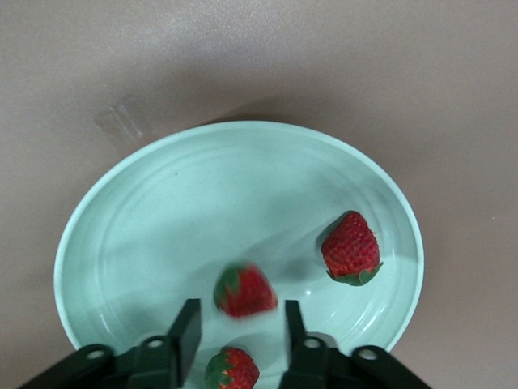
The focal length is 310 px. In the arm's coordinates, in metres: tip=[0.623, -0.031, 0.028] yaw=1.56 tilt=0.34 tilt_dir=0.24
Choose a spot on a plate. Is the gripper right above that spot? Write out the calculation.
Plate: pixel (211, 196)
Going straight down, the gripper lands at: (241, 300)
Offset right in the picture ~ -0.013 m
Offset up in the picture ~ 0.056 m
Picture right, in the arm's axes = (cos(yaw), sin(yaw)) = (cos(1.56), sin(1.56)) = (0.011, 1.000)
Picture up, in the arm's axes = (-sin(yaw), cos(yaw)) = (-1.000, 0.011)
Move = offset right * picture right + offset up * picture up = -0.013 * (0.011, 1.000) + 0.056 * (-1.000, 0.011) = (-0.056, -0.012) m
Goal = tip + move = (0.623, -0.031) + (-0.056, -0.012) = (0.567, -0.043) m
Length of the move = sqrt((-0.056)**2 + (-0.012)**2) = 0.057 m
Lined up (within 0.02 m)? 0.057 >= 0.02, so no
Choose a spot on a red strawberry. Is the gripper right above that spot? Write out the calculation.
Red strawberry: pixel (350, 249)
Going straight down, the gripper lands at: (241, 300)
Offset right in the picture ~ 0.060 m
Offset up in the picture ~ 0.029 m
Picture right, in the arm's axes = (cos(yaw), sin(yaw)) = (cos(1.56), sin(1.56)) = (0.011, 1.000)
Picture up, in the arm's axes = (-sin(yaw), cos(yaw)) = (-1.000, 0.011)
Move = offset right * picture right + offset up * picture up = 0.060 * (0.011, 1.000) + 0.029 * (-1.000, 0.011) = (-0.028, 0.060) m
Goal = tip + move = (0.623, -0.031) + (-0.028, 0.060) = (0.595, 0.029) m
Length of the move = sqrt((-0.028)**2 + 0.060**2) = 0.066 m
Lined up (within 0.02 m)? 0.066 >= 0.02, so no
